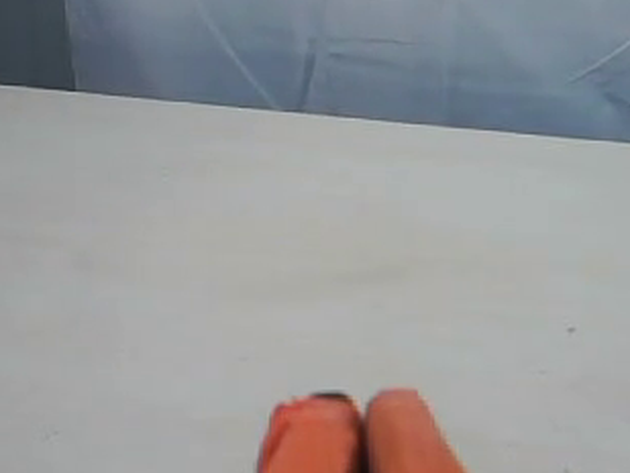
Operator: How far does the spot at (331, 351) lie from the point of view of this shot in centimeters? A rough figure will do. Just the number.
Robot: 46
Operator: Find the difference in distance from the camera, the spot at (188, 15) versus the spot at (204, 276). [centimeters] A rough figure will do. Just the number.
Robot: 25
Operator: Camera-to-spot at (423, 245) range in centimeters? A rough figure will do. Just the number.
Robot: 54
Operator: distance from camera to the spot at (155, 51) in centimeters? A rough figure will do. Just the number.
Robot: 78
Operator: How much is the distance from the spot at (204, 276) to the spot at (331, 351) in centimeters? A rough figure will do. Just the number.
Robot: 9
Operator: Depth to the spot at (310, 80), please. [centimeters] A rough figure will do. Just the number.
Robot: 77
Operator: What distance separates the spot at (541, 392) from the camera in centimeters? A rough figure will do. Just the number.
Robot: 44
